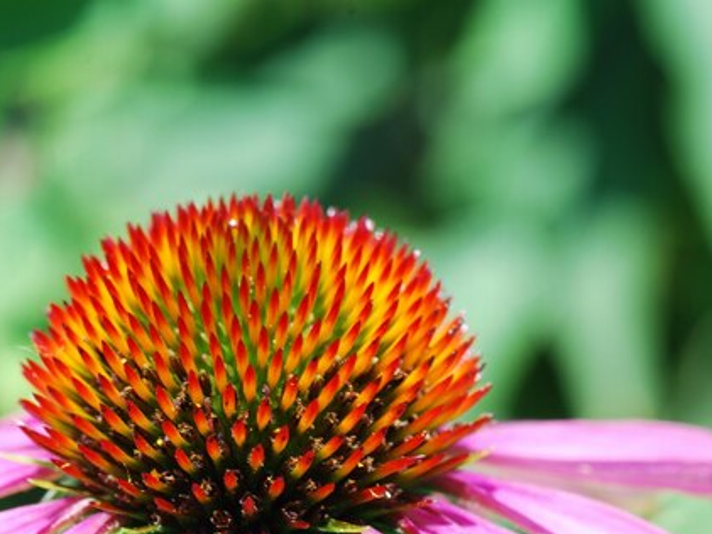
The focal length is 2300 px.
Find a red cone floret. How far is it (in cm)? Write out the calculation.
Pixel: (254, 374)
Edge pixels: (27, 377), (477, 367)
Span in pixels = √((477 − 27)² + (377 − 367)²) = 450 px
Actual span ≈ 3.4 cm
Depth = focal length × actual span ÷ span in pixels = 2300 × 3.4 ÷ 450 = 17.4 cm
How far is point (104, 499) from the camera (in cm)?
16.9
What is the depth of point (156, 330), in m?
0.17
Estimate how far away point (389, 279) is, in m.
0.18
